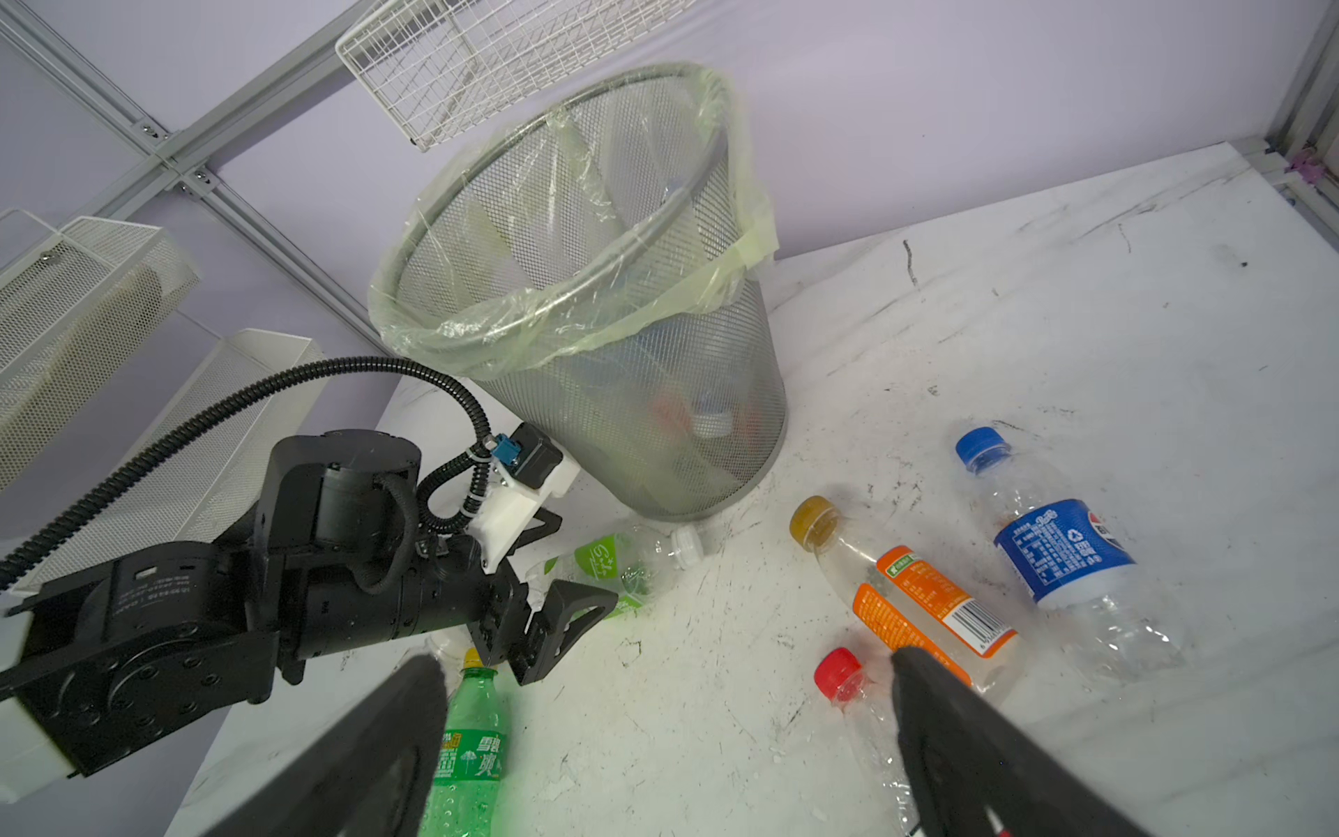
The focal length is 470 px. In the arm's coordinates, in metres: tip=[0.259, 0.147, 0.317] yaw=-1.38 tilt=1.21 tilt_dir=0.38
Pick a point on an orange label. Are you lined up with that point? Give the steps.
Orange label: pixel (881, 617)
Going straight down, the gripper lands at: (862, 776)
Offset right in the picture: about 0.038 m
Offset up in the picture: about 0.074 m
Picture right, in the arm's axes = (cos(yaw), sin(yaw)) = (cos(-1.38), sin(-1.38)) = (0.190, -0.982)
Picture up, in the arm's axes = (-sin(yaw), cos(yaw)) = (0.982, 0.190)
Move = offset right * picture right + offset up * picture up = 0.038 * (0.190, -0.982) + 0.074 * (0.982, 0.190) = (0.080, -0.023) m
New position = tip + move = (0.259, 0.147) + (0.080, -0.023) = (0.339, 0.124) m
Distance to move = sqrt(0.080^2 + (-0.023)^2) = 0.083 m
Lined up (within 0.02 m)? 0.083 >= 0.02, so no
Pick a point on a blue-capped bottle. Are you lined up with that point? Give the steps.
Blue-capped bottle: pixel (1118, 629)
Going straight down, the gripper lands at: (862, 776)
Offset right in the picture: about 0.153 m
Offset up in the picture: about 0.053 m
Picture right, in the arm's axes = (cos(yaw), sin(yaw)) = (cos(-1.38), sin(-1.38)) = (0.190, -0.982)
Picture up, in the arm's axes = (-sin(yaw), cos(yaw)) = (0.982, 0.190)
Move = offset right * picture right + offset up * picture up = 0.153 * (0.190, -0.982) + 0.053 * (0.982, 0.190) = (0.081, -0.140) m
New position = tip + move = (0.259, 0.147) + (0.081, -0.140) = (0.340, 0.007) m
Distance to move = sqrt(0.081^2 + (-0.140)^2) = 0.162 m
Lined up (within 0.02 m)? 0.162 >= 0.02, so no
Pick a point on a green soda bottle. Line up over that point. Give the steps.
Green soda bottle: pixel (462, 797)
Going straight down, the gripper lands at: (862, 776)
Offset right in the picture: about -0.285 m
Offset up in the picture: about -0.006 m
Picture right, in the arm's axes = (cos(yaw), sin(yaw)) = (cos(-1.38), sin(-1.38)) = (0.190, -0.982)
Picture up, in the arm's axes = (-sin(yaw), cos(yaw)) = (0.982, 0.190)
Move = offset right * picture right + offset up * picture up = -0.285 * (0.190, -0.982) + (-0.006) * (0.982, 0.190) = (-0.060, 0.279) m
New position = tip + move = (0.259, 0.147) + (-0.060, 0.279) = (0.199, 0.426) m
Distance to move = sqrt((-0.060)^2 + 0.279^2) = 0.285 m
Lined up before the move (within 0.02 m)? 0.285 >= 0.02, so no
